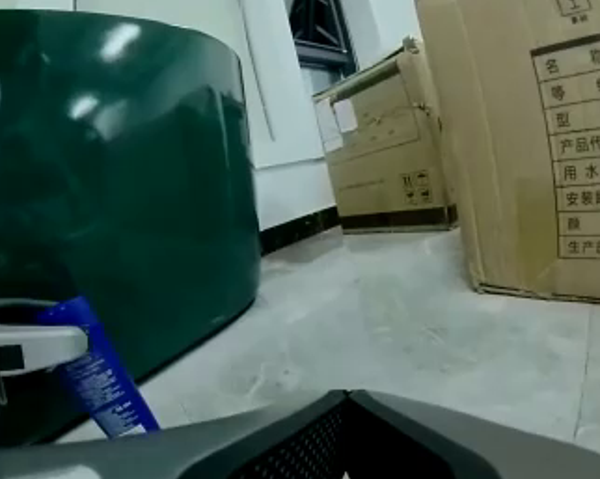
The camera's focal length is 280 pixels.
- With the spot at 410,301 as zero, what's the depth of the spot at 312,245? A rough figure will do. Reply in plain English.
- by 63 centimetres
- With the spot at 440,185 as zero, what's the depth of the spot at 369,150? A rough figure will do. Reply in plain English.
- by 15 centimetres
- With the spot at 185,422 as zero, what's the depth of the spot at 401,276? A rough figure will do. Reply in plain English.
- by 22 centimetres
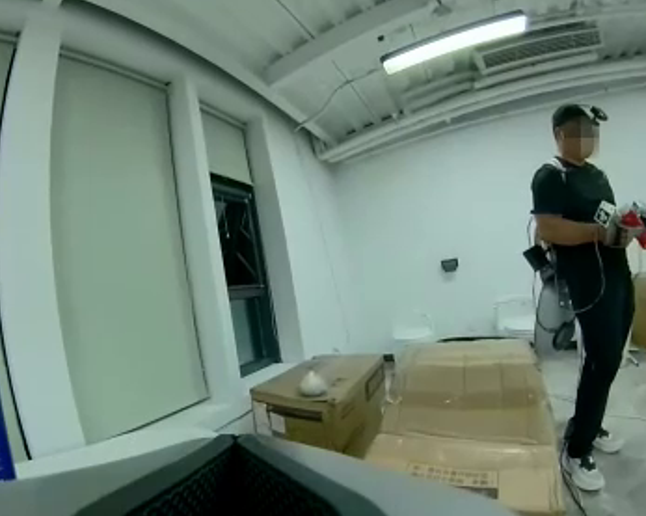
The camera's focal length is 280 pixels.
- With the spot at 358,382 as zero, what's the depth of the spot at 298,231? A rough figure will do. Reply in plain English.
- by 115 centimetres
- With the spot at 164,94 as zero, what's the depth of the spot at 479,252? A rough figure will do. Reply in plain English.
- by 123 centimetres
